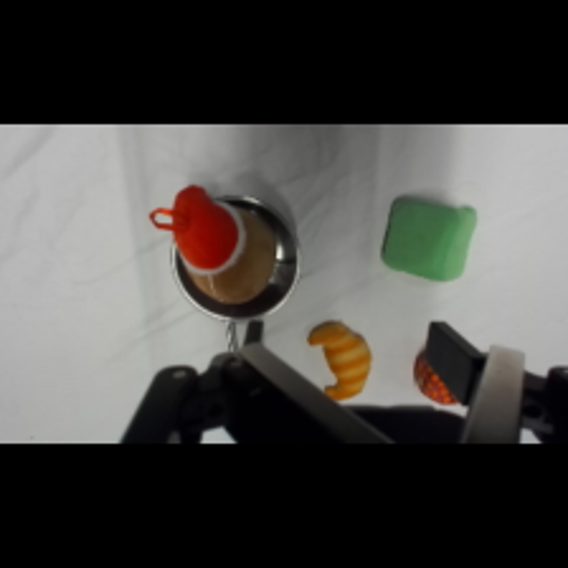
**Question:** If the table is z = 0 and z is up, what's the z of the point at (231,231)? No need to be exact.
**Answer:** about 0.09 meters

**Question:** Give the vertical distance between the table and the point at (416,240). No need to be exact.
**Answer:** about 0.03 meters

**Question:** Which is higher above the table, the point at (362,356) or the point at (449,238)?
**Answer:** the point at (449,238)

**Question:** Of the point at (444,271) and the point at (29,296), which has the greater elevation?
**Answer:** the point at (444,271)

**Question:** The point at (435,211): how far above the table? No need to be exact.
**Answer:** about 0.04 meters

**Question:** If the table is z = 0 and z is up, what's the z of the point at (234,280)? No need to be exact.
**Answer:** about 0.08 meters

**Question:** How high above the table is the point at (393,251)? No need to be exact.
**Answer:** about 0.02 meters

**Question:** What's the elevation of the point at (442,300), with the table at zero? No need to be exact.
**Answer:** about 0.00 meters

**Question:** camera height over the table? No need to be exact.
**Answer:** about 0.36 meters

